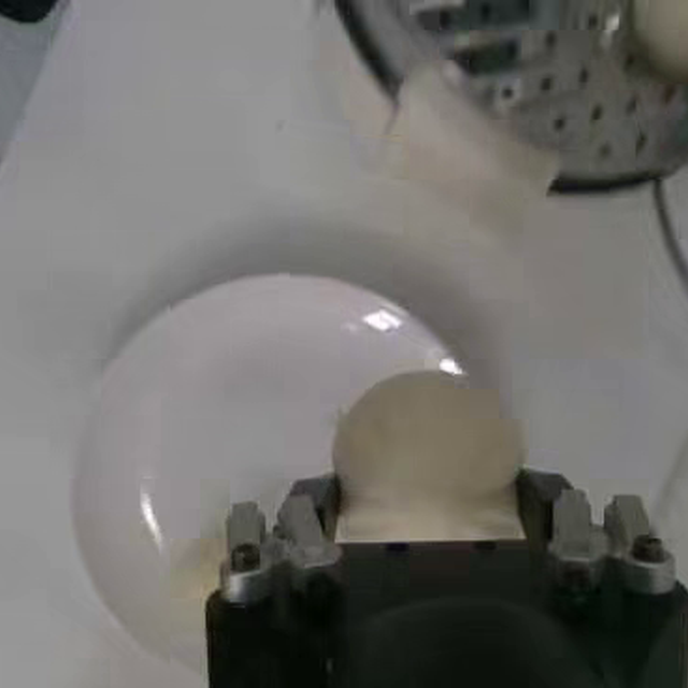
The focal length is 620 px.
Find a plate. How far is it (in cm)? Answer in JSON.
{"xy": [187, 449], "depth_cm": 46.7}
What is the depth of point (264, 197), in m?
0.467
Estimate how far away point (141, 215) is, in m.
0.449
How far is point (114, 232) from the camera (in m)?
0.447
